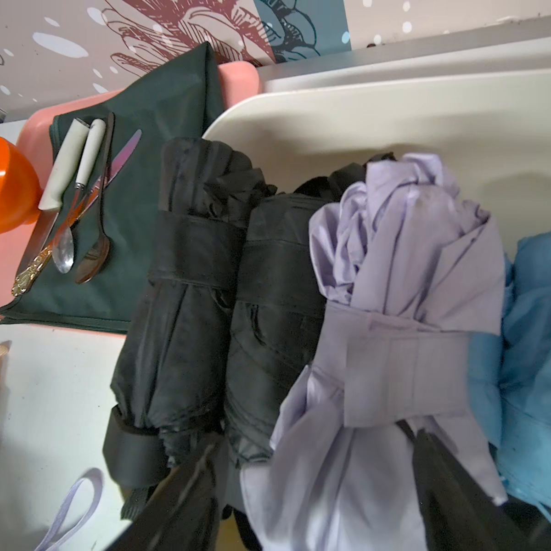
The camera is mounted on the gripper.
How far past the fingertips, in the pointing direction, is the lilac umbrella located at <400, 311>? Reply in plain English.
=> Close to 3.6 centimeters.
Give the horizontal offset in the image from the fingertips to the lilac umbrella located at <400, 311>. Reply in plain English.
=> 3.1 centimeters to the right or so.
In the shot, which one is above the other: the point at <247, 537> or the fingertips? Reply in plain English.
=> The fingertips appear above the point at <247, 537> in the shot.
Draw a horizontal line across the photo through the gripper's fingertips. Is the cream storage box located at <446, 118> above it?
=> Yes.
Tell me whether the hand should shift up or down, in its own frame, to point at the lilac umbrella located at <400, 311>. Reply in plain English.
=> For pointing at the lilac umbrella located at <400, 311>, the required vertical shift in the gripper's own frame is up.
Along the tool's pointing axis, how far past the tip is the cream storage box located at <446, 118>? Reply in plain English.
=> Around 14.6 centimeters to go.
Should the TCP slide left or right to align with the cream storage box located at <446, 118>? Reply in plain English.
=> Easy: right.
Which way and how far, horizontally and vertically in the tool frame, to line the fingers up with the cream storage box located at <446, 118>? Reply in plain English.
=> The gripper should go 7.7 centimeters to the right and 8.2 centimeters up.
